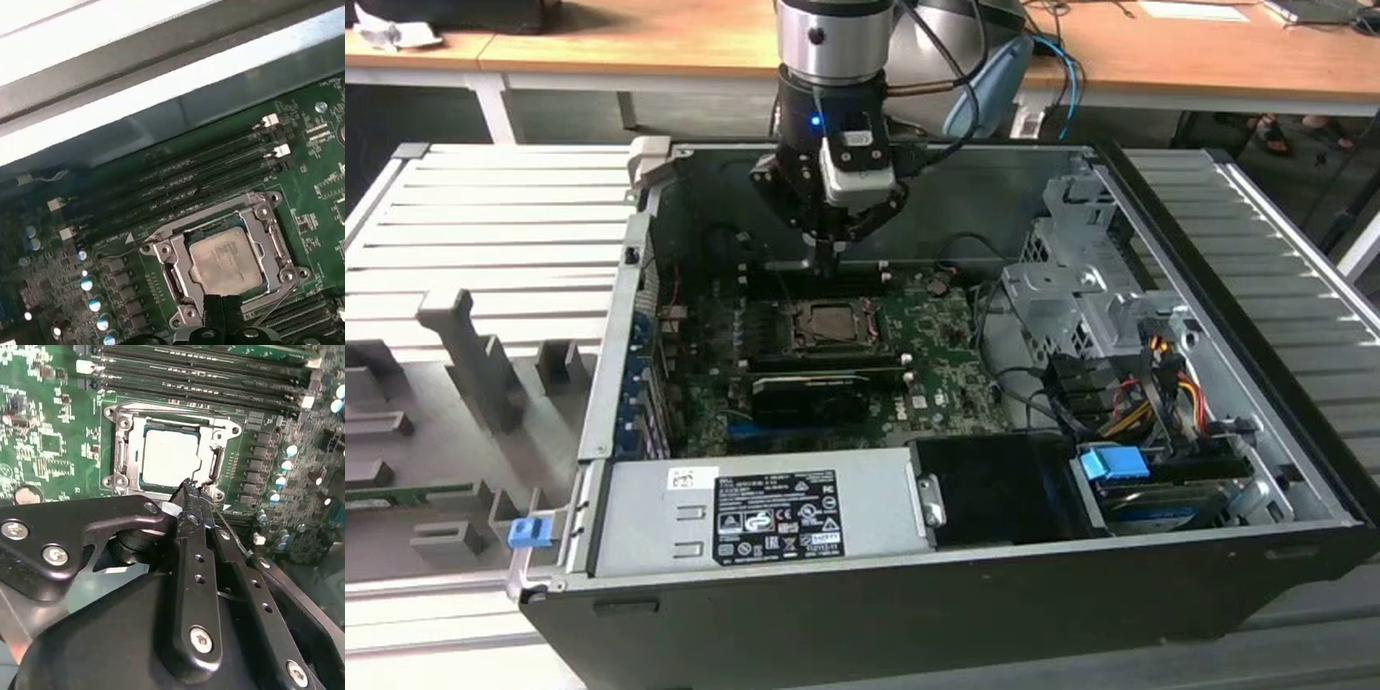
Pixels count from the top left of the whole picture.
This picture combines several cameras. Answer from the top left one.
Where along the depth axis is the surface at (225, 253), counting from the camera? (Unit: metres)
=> Maybe 0.227 metres.
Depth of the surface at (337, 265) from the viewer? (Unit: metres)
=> It's about 0.230 metres away.
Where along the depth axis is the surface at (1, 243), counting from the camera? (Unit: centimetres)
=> Maybe 24.7 centimetres.
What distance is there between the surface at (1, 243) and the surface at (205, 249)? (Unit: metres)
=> Just about 0.140 metres.
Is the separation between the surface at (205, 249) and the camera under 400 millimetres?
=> yes
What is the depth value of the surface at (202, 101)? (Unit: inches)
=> Its depth is about 6.5 inches.
